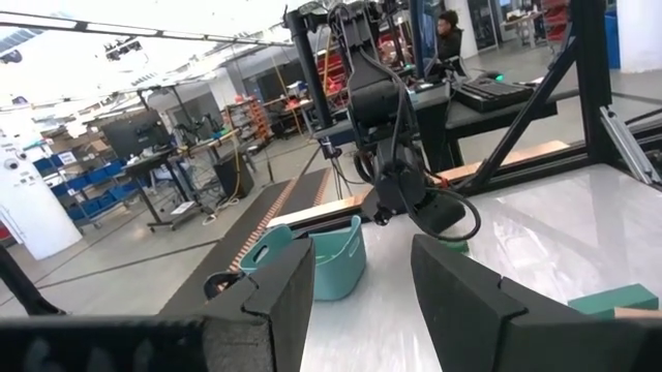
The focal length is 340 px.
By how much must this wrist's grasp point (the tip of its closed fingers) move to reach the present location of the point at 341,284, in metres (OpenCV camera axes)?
(0.002, 0.128, 0.405)

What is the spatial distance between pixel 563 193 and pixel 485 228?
0.493 feet

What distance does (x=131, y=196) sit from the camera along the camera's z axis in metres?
5.850

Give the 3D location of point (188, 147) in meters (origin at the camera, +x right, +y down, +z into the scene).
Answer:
(-2.050, -0.594, 4.714)

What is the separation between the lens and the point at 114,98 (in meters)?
5.063

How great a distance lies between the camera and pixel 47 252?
496.0 centimetres

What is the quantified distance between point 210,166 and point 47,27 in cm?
243.8

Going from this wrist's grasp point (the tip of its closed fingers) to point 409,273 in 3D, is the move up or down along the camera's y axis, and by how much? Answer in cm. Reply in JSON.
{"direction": "down", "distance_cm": 11.1}

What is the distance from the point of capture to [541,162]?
2.162 feet

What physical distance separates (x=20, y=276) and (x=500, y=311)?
382.4 cm

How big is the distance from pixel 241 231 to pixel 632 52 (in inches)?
170.54

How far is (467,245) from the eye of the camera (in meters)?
0.519

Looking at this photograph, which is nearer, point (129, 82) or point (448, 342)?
point (448, 342)

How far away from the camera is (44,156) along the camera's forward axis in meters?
4.857

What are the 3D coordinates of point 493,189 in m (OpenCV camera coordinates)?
(0.313, 0.001, 0.653)

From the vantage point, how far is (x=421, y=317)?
429 mm

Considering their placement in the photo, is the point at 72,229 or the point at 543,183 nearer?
the point at 543,183

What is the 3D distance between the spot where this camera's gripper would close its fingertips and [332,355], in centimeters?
37.0

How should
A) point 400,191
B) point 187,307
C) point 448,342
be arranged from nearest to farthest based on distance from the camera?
point 448,342 < point 400,191 < point 187,307

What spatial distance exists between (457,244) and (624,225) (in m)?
0.215

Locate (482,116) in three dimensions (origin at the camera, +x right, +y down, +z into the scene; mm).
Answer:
(426, -210, 957)

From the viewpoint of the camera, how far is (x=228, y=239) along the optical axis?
3.352 metres

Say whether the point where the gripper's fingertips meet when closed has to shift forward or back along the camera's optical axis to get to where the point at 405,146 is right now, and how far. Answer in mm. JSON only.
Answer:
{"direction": "forward", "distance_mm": 320}

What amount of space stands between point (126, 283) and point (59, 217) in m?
2.832

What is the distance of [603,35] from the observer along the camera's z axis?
1.767 feet

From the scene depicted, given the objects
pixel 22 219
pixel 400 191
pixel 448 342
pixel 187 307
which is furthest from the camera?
pixel 22 219
